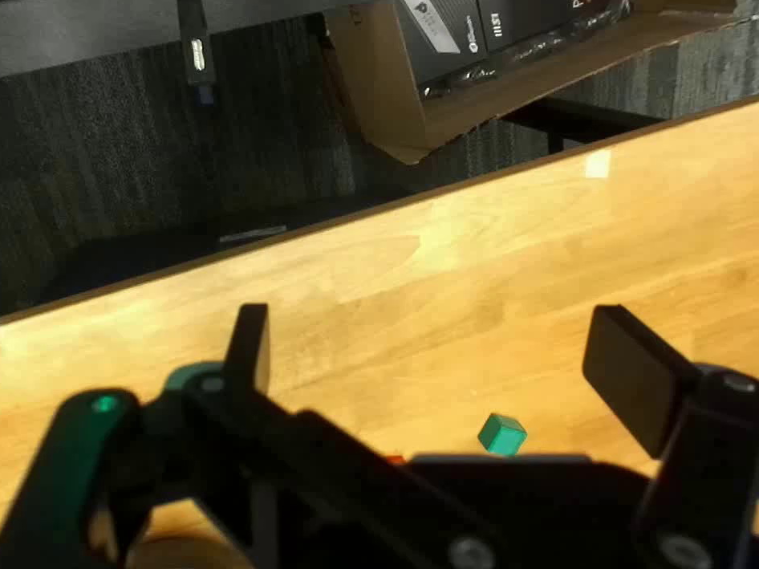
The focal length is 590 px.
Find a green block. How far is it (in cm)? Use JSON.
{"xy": [502, 435], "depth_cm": 61.6}
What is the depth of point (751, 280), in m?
0.608
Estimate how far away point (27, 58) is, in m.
0.447
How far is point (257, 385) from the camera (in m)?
0.125
